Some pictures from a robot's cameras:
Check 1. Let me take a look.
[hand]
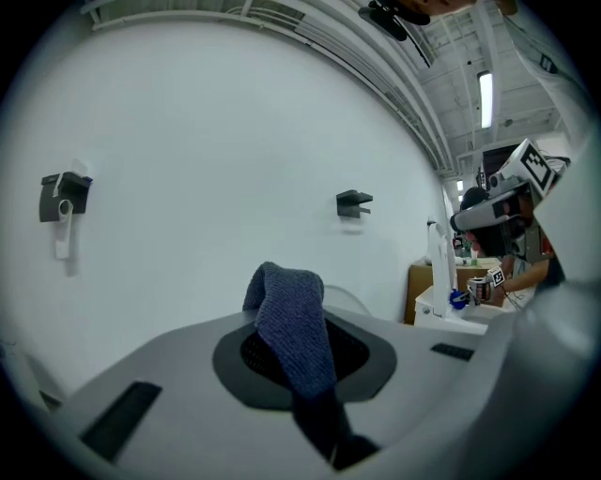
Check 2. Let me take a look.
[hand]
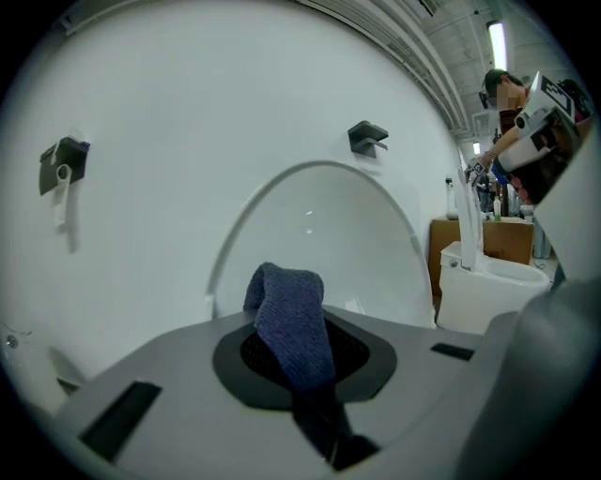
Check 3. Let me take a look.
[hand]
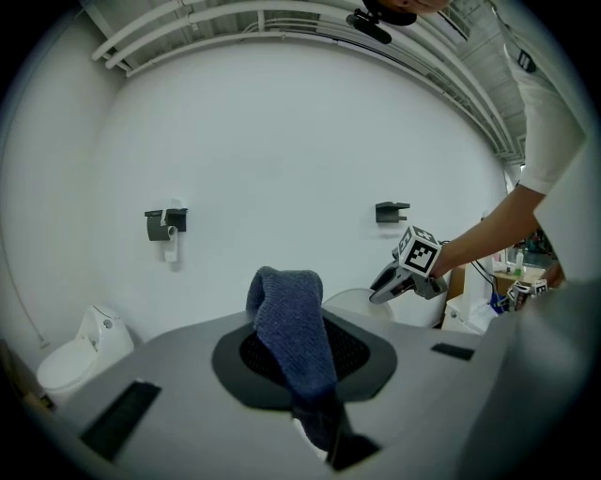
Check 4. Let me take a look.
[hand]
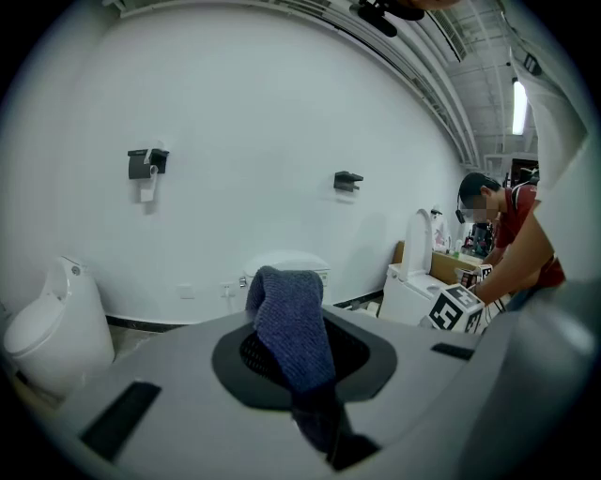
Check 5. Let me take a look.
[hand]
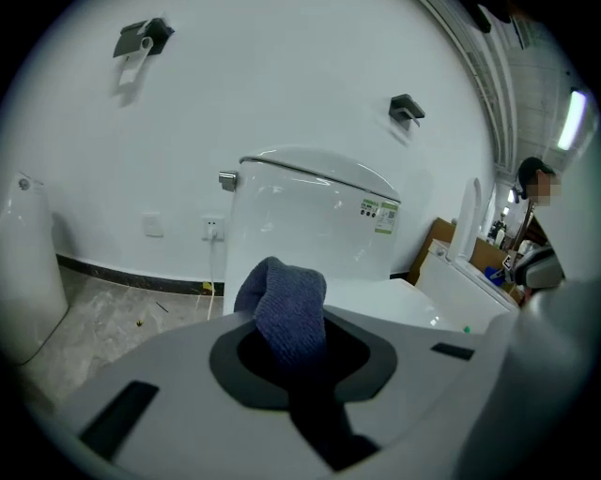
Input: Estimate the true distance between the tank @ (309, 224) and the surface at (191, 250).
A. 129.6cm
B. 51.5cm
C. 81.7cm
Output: B
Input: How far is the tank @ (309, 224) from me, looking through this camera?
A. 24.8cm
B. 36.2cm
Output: A
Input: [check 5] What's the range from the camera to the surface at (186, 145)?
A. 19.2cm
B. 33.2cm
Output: B
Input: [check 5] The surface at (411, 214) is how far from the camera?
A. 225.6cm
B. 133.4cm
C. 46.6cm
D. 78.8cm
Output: D
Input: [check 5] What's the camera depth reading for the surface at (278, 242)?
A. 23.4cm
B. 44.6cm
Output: A
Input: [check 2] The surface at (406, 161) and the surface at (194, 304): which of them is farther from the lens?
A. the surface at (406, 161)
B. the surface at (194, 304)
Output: A
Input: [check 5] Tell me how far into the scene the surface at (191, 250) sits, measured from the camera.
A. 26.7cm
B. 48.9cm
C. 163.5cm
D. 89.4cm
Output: B
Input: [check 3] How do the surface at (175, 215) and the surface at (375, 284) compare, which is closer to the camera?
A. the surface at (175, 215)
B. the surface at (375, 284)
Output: B
